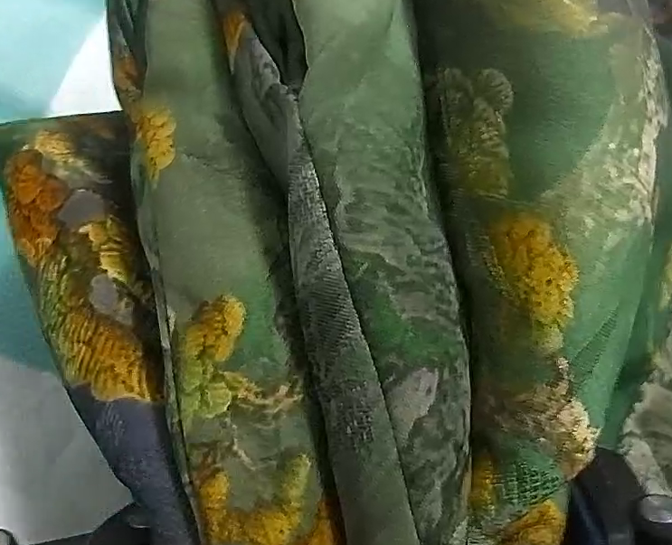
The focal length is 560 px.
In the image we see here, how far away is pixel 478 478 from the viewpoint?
3.00 inches

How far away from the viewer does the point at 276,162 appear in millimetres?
80

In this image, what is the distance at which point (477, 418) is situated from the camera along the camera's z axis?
0.077 meters

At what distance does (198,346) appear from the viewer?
0.076 m

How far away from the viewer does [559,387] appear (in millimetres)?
73

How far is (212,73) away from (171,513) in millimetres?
68

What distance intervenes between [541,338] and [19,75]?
0.211 meters

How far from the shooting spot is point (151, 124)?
0.273 ft

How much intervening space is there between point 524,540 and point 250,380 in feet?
0.152

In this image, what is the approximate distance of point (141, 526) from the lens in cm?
7.9

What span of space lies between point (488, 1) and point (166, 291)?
0.214 ft

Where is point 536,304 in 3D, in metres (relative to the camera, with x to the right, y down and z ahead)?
(0.027, 0.004, 0.073)

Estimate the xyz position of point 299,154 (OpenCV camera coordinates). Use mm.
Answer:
(-5, -16, 76)

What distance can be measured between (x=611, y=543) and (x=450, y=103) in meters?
0.072

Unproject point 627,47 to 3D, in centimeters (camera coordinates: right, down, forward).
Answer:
(4.6, -3.6, 7.6)

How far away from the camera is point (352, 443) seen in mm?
71

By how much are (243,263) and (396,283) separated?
0.022 m

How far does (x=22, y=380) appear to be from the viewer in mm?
148
